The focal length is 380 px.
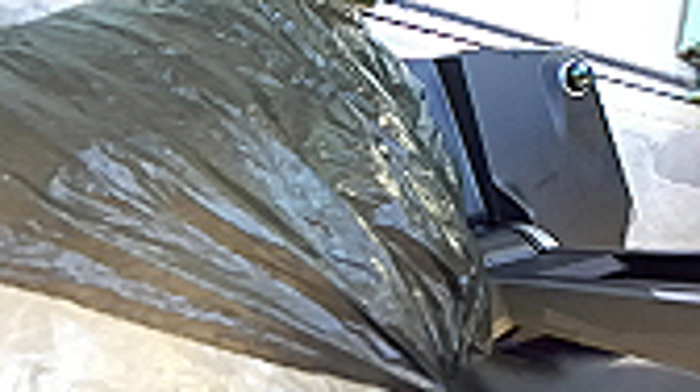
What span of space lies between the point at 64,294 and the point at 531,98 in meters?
0.555

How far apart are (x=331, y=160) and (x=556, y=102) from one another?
50.8 centimetres

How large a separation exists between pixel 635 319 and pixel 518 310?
7.2cm

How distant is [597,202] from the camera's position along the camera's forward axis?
1.739ft

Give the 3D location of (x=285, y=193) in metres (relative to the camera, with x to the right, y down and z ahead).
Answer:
(-0.024, -0.001, 0.142)

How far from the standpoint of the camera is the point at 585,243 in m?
0.511

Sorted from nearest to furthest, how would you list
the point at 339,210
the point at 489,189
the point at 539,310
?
the point at 339,210 < the point at 539,310 < the point at 489,189

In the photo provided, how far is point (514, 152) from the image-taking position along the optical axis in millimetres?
506

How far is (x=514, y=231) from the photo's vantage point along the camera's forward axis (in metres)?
0.412

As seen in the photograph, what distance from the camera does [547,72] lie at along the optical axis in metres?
0.541

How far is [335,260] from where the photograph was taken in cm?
14.3

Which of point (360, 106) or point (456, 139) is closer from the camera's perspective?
point (360, 106)

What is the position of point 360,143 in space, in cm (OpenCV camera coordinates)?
(0.4, -2.1, 15.1)

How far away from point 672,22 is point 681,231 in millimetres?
605

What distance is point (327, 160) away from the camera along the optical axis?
5.90 inches

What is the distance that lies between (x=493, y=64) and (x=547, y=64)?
8.8 centimetres

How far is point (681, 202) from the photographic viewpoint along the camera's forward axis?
1121mm

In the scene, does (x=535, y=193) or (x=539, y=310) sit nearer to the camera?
(x=539, y=310)

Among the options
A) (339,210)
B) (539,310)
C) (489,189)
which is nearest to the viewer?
(339,210)

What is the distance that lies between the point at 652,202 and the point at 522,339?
106.7cm

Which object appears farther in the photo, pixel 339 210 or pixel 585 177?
pixel 585 177

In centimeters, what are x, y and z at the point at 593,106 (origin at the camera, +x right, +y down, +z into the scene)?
(36.0, -13.2, 55.7)

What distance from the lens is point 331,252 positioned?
0.144 meters
